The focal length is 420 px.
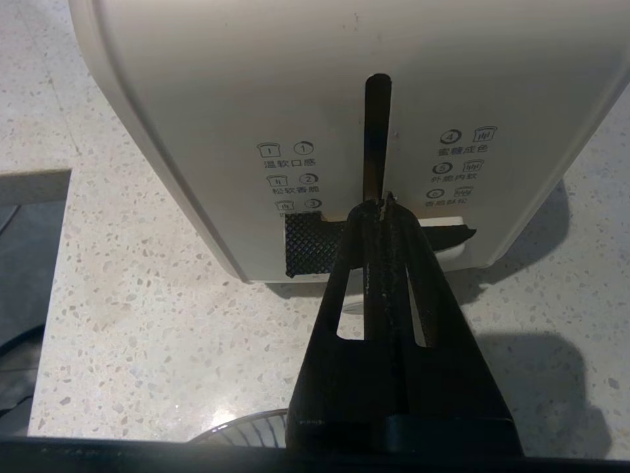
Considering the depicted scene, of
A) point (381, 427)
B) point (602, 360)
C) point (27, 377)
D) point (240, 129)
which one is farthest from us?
point (27, 377)

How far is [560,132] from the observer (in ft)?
0.310

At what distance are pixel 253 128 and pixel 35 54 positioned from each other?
291 millimetres

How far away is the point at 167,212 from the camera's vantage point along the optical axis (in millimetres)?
247

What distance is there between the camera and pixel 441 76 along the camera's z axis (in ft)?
0.261

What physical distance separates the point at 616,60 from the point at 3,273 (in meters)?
1.457

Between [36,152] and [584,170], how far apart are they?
33.5 cm

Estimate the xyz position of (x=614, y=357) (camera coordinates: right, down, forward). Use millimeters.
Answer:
(151, 61, 200)

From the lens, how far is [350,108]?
86 millimetres

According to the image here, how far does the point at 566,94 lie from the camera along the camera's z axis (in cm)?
8.6

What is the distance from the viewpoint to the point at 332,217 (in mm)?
125

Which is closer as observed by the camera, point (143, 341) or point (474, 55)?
point (474, 55)

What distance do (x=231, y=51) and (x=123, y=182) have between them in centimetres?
20.2

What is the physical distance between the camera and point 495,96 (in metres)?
0.084

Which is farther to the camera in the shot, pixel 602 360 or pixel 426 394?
pixel 602 360

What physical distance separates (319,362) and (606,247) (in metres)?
0.214

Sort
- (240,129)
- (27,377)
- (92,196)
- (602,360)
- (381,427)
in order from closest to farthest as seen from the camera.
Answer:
1. (381,427)
2. (240,129)
3. (602,360)
4. (92,196)
5. (27,377)

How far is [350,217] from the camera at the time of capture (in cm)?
11.2

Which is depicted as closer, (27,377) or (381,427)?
(381,427)

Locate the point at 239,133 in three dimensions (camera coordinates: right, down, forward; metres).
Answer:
(-0.017, -0.023, 0.093)

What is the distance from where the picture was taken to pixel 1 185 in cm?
27.5

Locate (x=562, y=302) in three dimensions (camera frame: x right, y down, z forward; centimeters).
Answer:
(13.0, 3.5, 21.2)

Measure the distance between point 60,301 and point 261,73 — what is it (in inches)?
8.17
